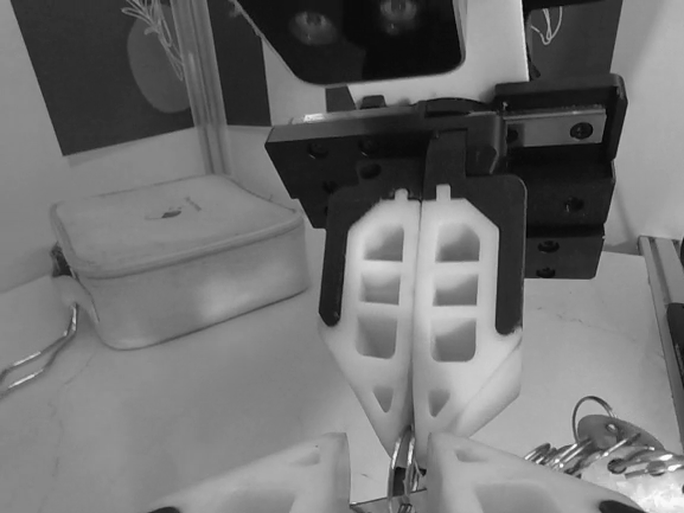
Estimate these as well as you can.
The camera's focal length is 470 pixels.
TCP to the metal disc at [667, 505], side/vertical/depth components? right by 0.061 meters, down by 0.014 meters, forward by 0.000 meters
